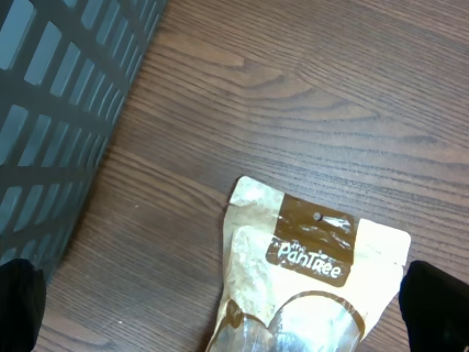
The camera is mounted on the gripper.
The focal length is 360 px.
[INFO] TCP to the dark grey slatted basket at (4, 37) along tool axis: 2.3 inches
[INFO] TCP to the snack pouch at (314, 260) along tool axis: 6.3 inches
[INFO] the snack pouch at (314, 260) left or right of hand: right
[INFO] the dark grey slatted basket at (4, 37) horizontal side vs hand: left
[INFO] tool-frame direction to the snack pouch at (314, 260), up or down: down
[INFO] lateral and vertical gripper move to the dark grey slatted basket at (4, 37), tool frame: left: 2.8 inches, then up: 2.1 inches
